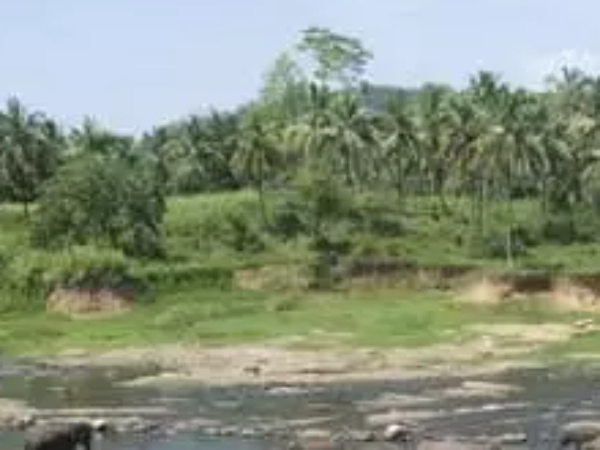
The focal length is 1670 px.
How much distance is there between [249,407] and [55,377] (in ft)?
44.6

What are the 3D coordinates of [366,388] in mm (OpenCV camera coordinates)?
(2319, 5716, 58205)

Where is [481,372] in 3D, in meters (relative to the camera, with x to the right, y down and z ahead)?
(6.88, 5.59, 63.05)

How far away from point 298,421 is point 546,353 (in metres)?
22.3

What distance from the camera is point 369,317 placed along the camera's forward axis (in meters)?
79.5

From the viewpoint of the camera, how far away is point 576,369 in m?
63.7

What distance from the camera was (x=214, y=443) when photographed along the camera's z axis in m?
45.4

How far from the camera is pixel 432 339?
239 feet

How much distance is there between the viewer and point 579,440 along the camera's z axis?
41102 millimetres

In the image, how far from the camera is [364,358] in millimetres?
66959

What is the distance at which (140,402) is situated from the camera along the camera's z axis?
56.2m

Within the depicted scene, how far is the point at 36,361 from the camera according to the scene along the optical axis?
70.8m

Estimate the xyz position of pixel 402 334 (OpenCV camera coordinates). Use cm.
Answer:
(457, 489, 7478)

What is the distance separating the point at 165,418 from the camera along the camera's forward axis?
2020 inches

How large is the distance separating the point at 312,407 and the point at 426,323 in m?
25.9
